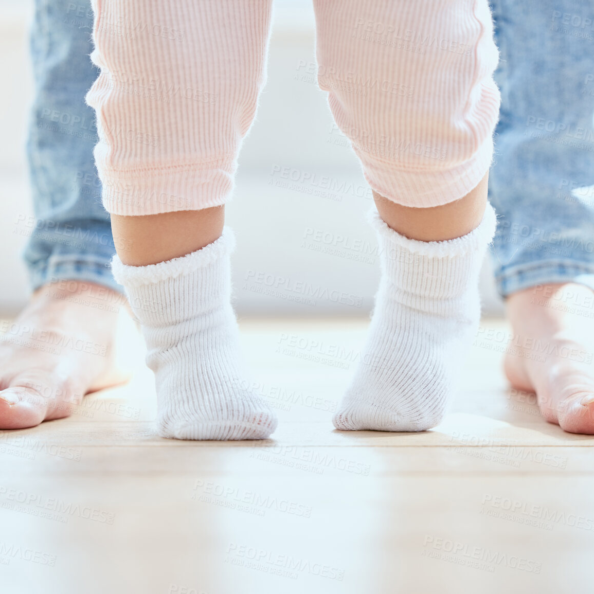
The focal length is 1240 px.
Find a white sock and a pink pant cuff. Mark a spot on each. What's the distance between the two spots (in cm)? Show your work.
White sock: at (416, 330), depth ≈ 66.2 cm
Pink pant cuff: at (428, 181), depth ≈ 61.1 cm
Offset across the image ≈ 7.5 cm
Depth offset = 66.2 - 61.1 = 5.1 cm
Total distance = √(offset across the image² + depth offset²) = √(7.5² + 5.1²) = 9.1 cm
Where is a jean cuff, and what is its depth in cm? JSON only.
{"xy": [558, 276], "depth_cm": 74.8}
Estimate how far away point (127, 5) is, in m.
0.589
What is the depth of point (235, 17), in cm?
60.3
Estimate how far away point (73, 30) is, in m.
0.771
